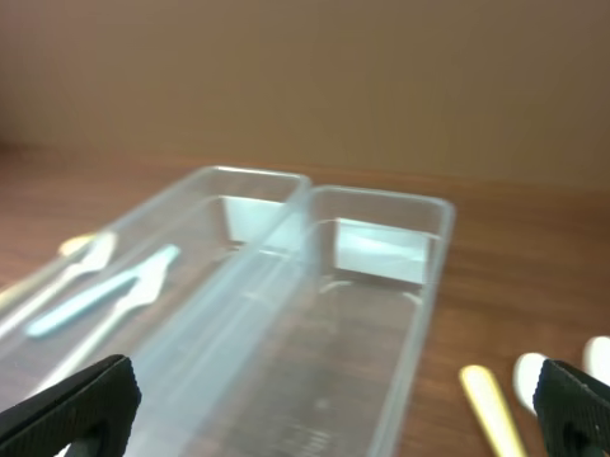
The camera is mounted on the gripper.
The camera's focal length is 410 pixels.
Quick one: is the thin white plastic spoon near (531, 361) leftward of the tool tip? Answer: No.
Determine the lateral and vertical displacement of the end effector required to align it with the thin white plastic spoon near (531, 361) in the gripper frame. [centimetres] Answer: right 15.0, down 15.5
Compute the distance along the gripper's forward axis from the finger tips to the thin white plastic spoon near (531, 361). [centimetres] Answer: 17.5
